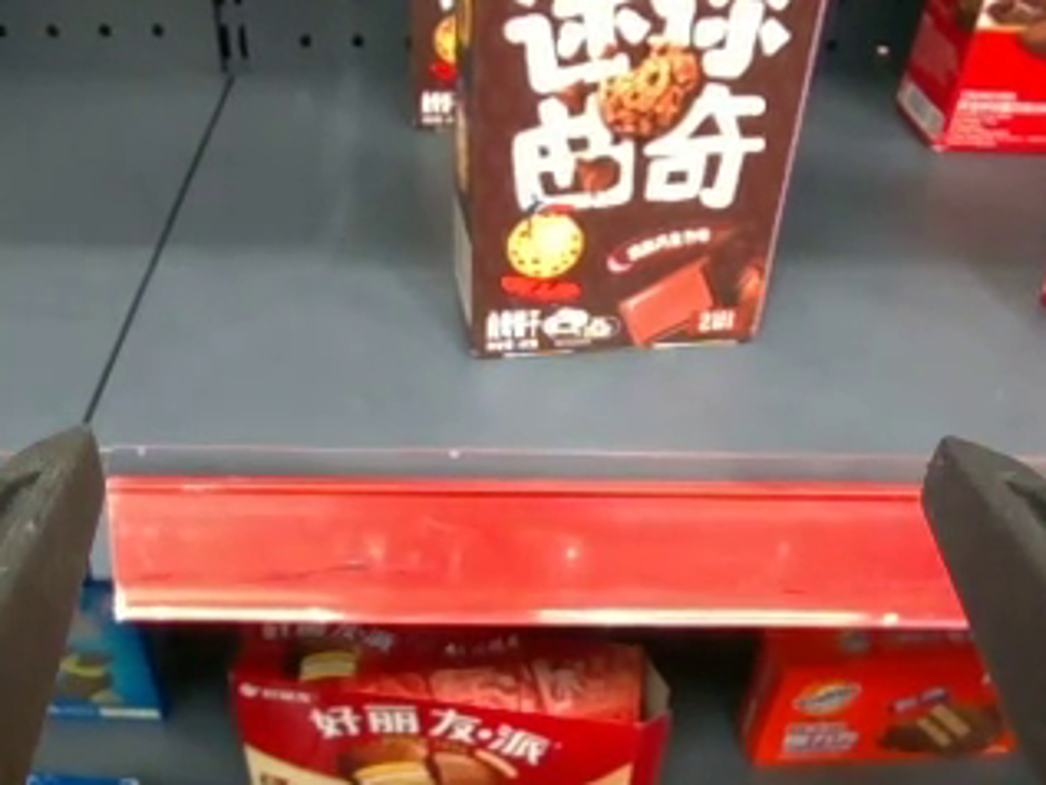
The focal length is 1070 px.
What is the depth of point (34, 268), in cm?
36.5
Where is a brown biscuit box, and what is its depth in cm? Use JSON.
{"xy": [635, 11], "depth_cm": 26.1}
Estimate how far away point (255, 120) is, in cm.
46.2
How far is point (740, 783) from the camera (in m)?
0.657
